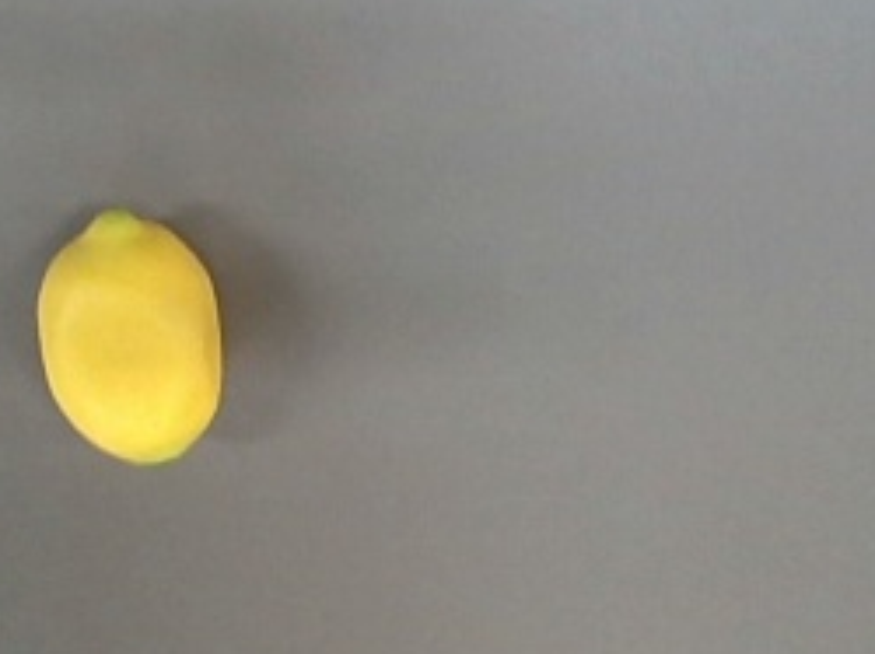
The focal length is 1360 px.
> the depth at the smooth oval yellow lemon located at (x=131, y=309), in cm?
45.8 centimeters.
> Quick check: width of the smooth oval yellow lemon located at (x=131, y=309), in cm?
6.2 centimeters.
